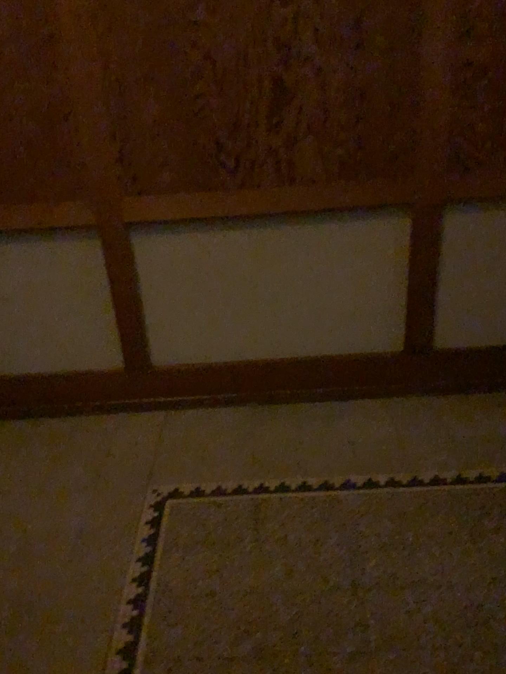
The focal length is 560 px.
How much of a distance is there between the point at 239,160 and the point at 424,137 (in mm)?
702

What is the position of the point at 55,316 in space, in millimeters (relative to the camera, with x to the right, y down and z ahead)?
(-855, -60, 2443)

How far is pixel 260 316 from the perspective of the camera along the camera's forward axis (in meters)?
2.45

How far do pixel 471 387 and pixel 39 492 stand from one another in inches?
74.6

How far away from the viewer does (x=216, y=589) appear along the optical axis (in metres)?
1.69

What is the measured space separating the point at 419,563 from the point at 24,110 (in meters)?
2.07

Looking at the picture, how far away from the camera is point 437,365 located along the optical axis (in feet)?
8.34

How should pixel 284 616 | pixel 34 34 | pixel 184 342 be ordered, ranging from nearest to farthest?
pixel 284 616
pixel 34 34
pixel 184 342

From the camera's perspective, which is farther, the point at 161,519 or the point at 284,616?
the point at 161,519

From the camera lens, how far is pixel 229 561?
1783 mm

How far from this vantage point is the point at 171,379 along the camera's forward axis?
2559mm

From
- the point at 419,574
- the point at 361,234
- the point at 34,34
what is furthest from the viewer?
the point at 361,234

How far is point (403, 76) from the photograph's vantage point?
203cm

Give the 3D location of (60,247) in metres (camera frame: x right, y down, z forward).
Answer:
(-0.79, -0.34, 2.31)

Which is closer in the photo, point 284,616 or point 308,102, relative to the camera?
point 284,616

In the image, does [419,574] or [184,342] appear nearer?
[419,574]

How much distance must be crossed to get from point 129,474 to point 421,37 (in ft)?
6.38

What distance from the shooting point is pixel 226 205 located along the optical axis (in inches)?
87.8

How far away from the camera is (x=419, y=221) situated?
7.43ft

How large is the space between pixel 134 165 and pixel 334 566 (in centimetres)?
159

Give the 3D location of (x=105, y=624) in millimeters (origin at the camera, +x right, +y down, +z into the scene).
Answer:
(-418, 841, 1602)

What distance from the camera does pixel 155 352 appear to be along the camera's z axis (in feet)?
8.28

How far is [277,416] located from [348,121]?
1261 millimetres
